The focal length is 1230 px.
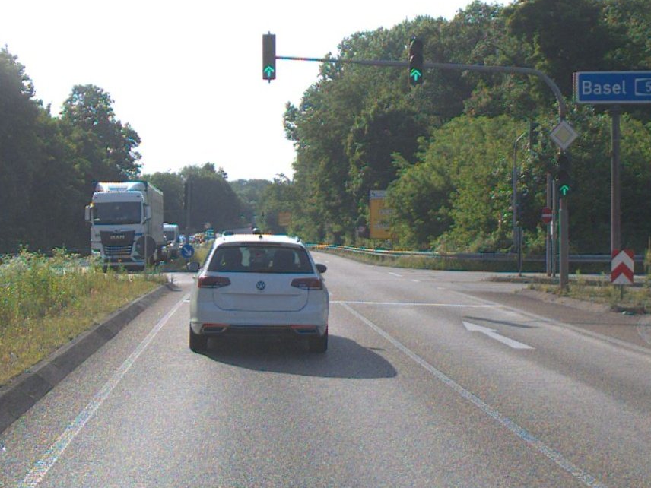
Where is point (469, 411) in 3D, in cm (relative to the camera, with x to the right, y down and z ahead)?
(127, 141, 1094)

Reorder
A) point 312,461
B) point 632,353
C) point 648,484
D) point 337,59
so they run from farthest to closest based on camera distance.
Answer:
1. point 337,59
2. point 632,353
3. point 312,461
4. point 648,484

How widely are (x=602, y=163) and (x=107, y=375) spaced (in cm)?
4973

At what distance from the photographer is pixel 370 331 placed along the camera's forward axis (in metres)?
19.3

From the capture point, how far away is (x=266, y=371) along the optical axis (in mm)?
14033

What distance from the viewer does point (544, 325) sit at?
22.0 meters

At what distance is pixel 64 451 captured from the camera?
8.47 m

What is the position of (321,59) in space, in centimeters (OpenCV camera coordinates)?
(-12, -463, 3232)

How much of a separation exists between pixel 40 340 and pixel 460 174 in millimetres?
62141

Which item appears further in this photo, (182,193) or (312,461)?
(182,193)

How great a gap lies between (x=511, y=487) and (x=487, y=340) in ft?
35.1

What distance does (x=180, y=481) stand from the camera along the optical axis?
7.68 metres

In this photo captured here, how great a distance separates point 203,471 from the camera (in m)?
8.01

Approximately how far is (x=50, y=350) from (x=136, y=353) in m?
1.43

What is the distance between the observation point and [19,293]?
18183 millimetres

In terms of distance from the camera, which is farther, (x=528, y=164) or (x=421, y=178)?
(x=421, y=178)

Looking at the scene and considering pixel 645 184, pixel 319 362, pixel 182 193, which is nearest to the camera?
pixel 319 362

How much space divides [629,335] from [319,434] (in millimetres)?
12048

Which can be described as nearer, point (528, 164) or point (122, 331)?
point (122, 331)

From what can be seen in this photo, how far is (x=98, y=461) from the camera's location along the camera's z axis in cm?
816

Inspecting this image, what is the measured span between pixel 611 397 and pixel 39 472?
638 centimetres

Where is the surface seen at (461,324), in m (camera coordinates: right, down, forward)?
(2.35, 1.32, 21.49)

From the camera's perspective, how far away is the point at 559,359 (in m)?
15.8
